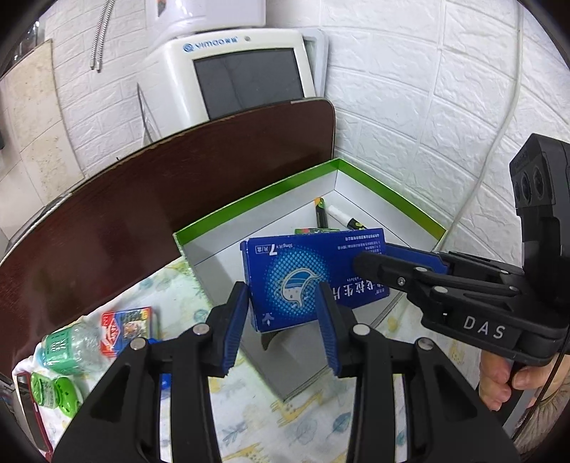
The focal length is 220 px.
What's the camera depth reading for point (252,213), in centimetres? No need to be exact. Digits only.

29

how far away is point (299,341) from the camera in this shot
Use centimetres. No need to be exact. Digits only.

22

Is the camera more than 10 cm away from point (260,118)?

Yes.

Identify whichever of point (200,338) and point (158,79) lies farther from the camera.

point (158,79)

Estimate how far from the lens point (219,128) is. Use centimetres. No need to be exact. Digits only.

21

